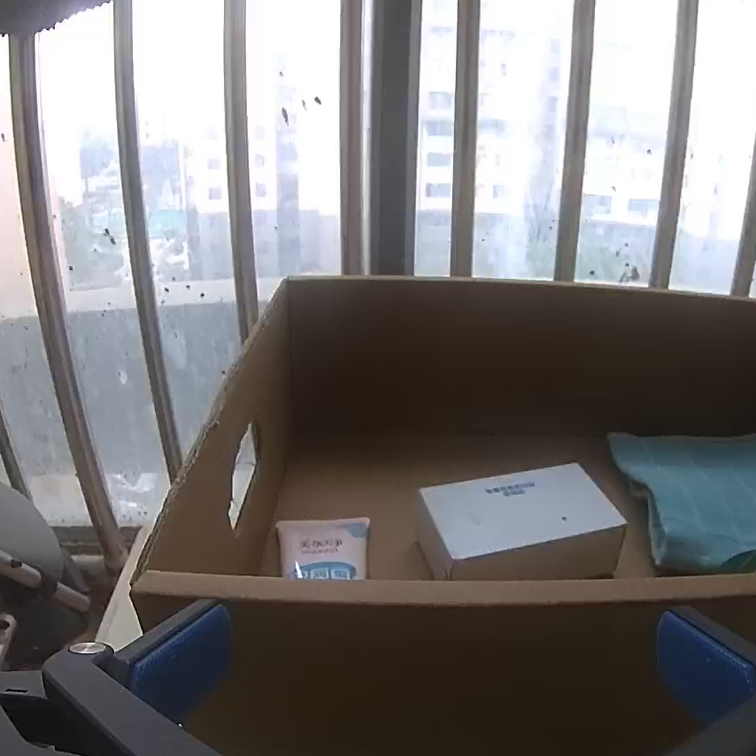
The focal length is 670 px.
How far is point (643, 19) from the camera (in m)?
0.581
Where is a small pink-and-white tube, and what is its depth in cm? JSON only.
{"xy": [321, 549], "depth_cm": 34.3}
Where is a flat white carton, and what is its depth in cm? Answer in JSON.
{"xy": [519, 518], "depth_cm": 33.6}
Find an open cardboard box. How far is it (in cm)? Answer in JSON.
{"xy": [532, 350], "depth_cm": 43.3}
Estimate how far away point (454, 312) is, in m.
0.420
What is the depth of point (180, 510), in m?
0.225
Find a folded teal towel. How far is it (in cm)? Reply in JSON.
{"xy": [736, 505], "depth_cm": 38.5}
